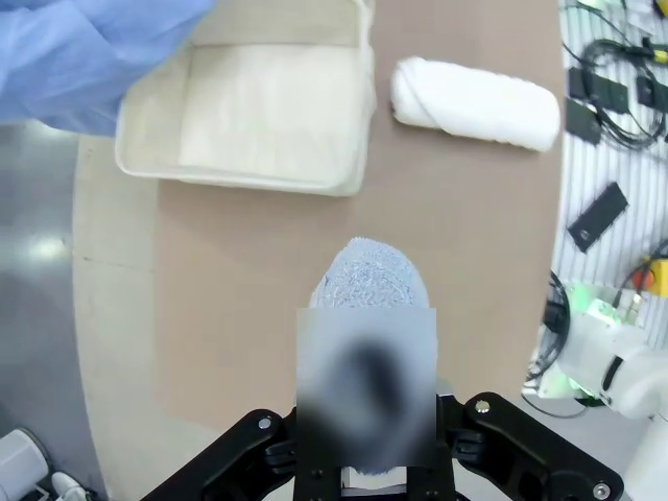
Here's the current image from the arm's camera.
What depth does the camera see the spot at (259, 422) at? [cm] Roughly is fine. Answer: 10cm.
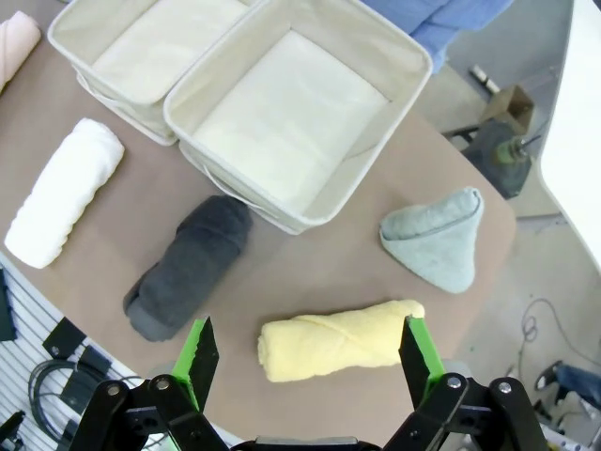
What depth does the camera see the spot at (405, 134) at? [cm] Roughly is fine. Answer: 53cm.
